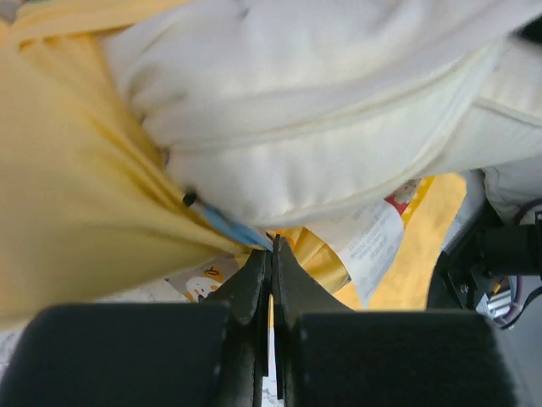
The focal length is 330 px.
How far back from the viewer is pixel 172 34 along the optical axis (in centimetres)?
12.7

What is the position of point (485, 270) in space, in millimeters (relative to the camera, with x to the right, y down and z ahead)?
(272, 86, 426)

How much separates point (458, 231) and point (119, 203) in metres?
0.42

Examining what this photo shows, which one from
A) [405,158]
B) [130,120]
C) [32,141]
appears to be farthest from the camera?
[405,158]

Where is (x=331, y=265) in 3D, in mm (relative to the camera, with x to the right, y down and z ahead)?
(28, 31, 170)

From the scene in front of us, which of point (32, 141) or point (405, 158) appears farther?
point (405, 158)

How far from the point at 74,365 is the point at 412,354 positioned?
3.3cm

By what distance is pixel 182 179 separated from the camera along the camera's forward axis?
0.14 metres

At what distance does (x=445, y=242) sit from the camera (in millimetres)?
401

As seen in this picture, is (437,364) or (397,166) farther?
(397,166)

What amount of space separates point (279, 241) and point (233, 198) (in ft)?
0.09

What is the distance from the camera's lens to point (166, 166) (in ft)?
0.46

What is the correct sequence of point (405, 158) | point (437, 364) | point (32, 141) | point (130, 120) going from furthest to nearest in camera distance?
point (405, 158) → point (130, 120) → point (32, 141) → point (437, 364)

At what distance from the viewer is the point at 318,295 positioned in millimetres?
84

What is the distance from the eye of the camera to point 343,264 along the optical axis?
170mm

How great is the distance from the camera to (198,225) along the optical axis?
13.9cm

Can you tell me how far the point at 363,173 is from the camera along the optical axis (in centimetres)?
15.2

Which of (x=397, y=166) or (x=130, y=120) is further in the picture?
(x=397, y=166)

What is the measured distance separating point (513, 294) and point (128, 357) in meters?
0.56

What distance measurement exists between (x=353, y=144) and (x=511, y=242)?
0.36 m

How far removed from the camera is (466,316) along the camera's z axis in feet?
0.11

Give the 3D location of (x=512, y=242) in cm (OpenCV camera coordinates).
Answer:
(28.4, 4.6, 39.4)

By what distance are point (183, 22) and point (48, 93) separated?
56 millimetres
